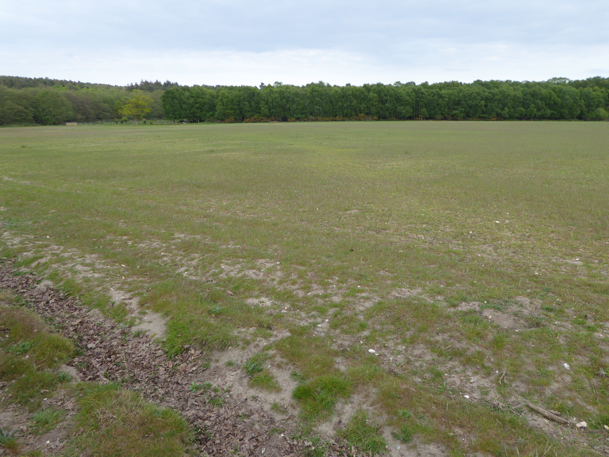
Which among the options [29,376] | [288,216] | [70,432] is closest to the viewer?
[70,432]

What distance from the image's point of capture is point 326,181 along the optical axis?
20.2 m

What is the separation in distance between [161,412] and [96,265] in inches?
219

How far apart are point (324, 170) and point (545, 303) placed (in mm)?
17798

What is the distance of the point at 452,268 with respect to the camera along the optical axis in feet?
28.8

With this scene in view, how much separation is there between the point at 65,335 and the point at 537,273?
10003 mm

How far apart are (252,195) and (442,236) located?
8959 mm

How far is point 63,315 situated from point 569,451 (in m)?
8.46

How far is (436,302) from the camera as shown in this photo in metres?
7.11

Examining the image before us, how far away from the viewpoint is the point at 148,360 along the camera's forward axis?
597 centimetres

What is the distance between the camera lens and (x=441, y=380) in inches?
206

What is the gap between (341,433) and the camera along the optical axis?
14.6 ft

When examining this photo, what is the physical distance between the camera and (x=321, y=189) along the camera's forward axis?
59.1 feet

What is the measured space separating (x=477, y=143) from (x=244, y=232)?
1425 inches

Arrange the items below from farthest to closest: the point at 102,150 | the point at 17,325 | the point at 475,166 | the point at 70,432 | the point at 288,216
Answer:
1. the point at 102,150
2. the point at 475,166
3. the point at 288,216
4. the point at 17,325
5. the point at 70,432

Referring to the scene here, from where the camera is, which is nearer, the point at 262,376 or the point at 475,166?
the point at 262,376

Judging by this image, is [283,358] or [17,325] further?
[17,325]

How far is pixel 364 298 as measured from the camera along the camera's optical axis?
7.38 metres

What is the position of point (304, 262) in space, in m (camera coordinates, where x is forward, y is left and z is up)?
(9.18, 0.00, -0.85)

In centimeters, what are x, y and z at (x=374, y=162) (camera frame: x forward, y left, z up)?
(2738, -528, 495)

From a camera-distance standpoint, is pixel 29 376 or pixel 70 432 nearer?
pixel 70 432

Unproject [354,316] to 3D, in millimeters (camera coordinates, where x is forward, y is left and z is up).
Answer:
(6845, -940, -1648)

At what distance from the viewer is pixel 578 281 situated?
799 cm
